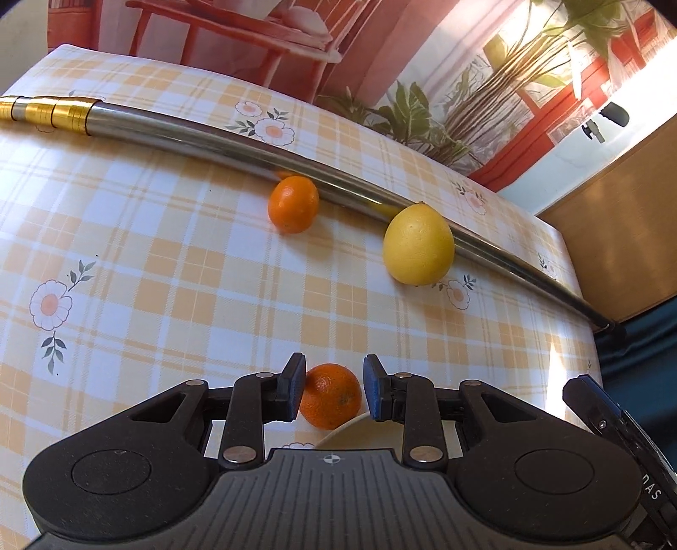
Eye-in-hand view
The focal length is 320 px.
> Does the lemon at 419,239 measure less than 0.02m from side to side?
No
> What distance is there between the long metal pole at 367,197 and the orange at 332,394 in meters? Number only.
0.155
